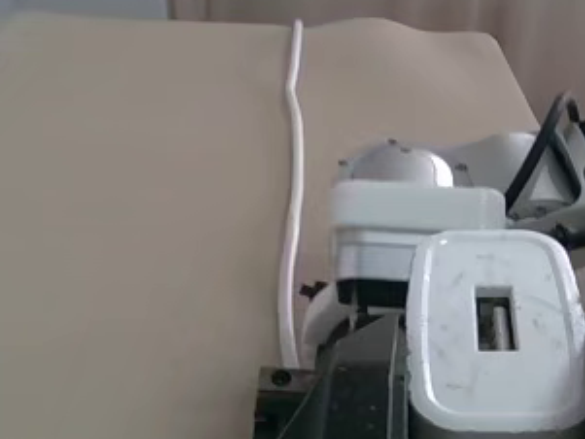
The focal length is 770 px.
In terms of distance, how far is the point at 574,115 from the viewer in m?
0.301

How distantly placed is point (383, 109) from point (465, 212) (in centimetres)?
34.0

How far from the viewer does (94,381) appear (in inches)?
12.35

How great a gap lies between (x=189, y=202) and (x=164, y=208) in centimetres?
1.4

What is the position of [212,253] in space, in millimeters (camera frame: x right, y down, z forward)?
(-38, 18, 388)

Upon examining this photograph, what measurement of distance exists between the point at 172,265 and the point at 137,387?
83mm

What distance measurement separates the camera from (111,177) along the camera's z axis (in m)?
0.453

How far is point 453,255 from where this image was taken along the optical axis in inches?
4.25

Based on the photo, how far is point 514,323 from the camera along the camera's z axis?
0.096m

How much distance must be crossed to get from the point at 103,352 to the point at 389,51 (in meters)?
0.388

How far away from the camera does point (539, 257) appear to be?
0.106 m

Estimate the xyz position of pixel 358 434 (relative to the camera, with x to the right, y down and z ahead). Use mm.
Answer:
(6, 20, 70)

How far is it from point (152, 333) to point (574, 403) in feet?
0.893

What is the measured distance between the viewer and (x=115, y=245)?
394mm

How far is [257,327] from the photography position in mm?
341

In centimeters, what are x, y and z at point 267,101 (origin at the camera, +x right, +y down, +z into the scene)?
(-1.5, -7.9, 54.2)

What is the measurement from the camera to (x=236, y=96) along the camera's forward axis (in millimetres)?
548

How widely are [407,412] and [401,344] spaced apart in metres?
0.012
